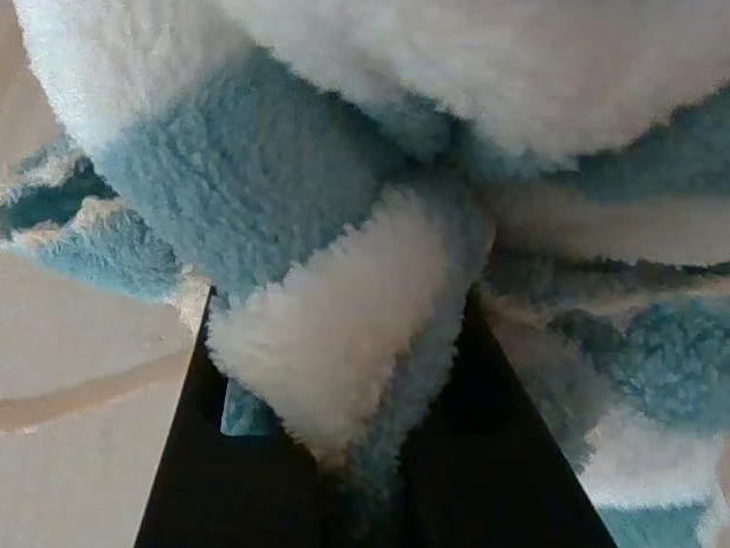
**Question:** The spot at pixel (x=397, y=500) — depth?
**Answer:** 8cm

**Question:** Find the depth of the spot at pixel (x=486, y=493).
**Answer:** 8cm

**Question:** Is the spot at pixel (x=452, y=438) more remote from the camera than the spot at pixel (x=38, y=453)?
**Answer:** Nope

**Question:** Q: distance between the spot at pixel (x=268, y=451) and the spot at pixel (x=452, y=438)?
**Answer:** 2cm

**Question:** Work out which of the spot at pixel (x=4, y=292) and the spot at pixel (x=268, y=451) is closer to the camera.
**Answer:** The spot at pixel (x=268, y=451)

